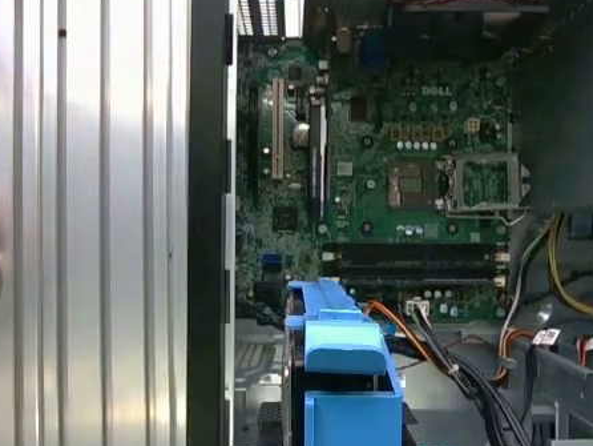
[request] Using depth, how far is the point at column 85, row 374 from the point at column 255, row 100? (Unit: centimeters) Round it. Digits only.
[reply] 29
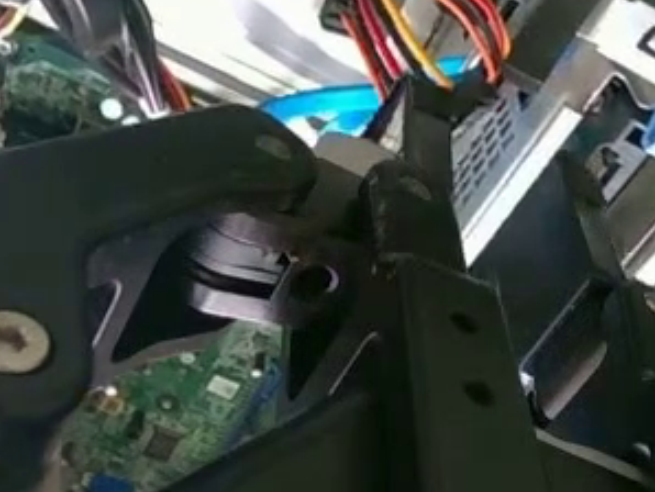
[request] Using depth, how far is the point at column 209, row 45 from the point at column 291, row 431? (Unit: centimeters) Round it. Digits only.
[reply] 29
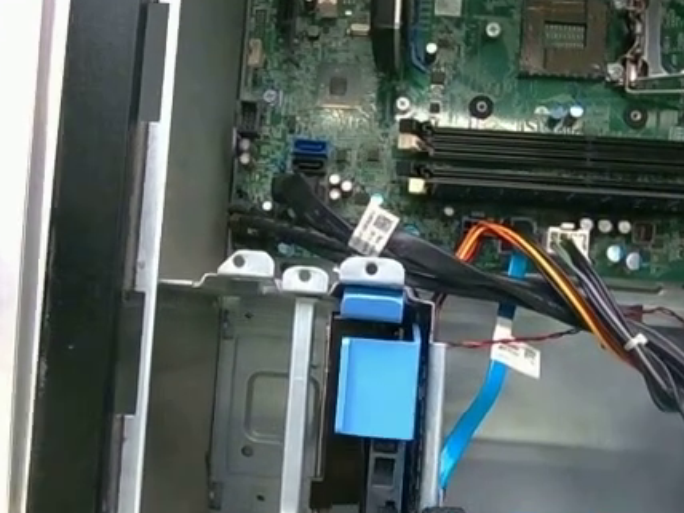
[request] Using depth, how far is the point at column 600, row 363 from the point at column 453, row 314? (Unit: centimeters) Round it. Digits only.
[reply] 8
